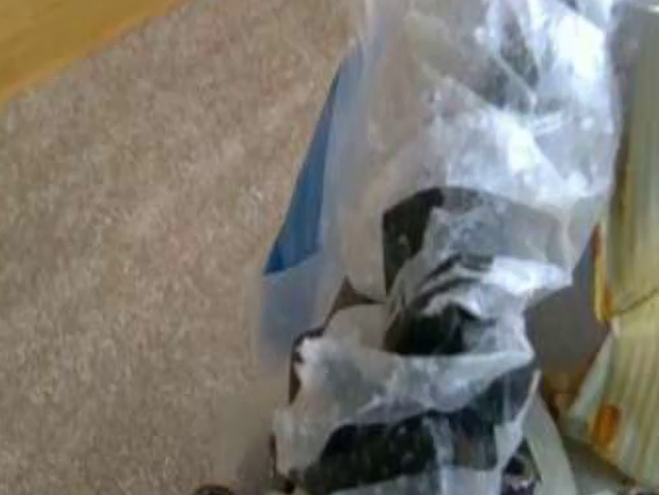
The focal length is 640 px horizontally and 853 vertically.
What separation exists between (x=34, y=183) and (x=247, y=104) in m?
0.18

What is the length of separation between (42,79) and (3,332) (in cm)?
16.2

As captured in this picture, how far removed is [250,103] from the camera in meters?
0.54

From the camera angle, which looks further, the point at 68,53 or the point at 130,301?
the point at 68,53

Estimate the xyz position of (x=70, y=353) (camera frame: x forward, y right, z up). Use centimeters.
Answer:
(38.8, -16.0, -4.9)

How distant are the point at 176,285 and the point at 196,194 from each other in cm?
6.4

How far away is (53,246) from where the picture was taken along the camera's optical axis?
1.369ft

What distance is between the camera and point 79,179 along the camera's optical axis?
0.45 meters

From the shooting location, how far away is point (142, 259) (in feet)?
1.43

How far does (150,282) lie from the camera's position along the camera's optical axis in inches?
16.92

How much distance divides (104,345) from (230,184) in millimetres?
142

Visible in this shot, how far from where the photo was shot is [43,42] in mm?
459

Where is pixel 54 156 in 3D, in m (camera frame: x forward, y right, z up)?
(0.449, -0.193, 0.047)

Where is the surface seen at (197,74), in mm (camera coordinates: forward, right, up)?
(531, -108, 105)

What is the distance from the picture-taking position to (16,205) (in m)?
0.42

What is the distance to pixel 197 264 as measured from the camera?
17.68 inches

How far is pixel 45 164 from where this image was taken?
0.44 m

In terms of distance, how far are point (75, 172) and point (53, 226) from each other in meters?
0.04

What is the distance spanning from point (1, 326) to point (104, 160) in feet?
0.40
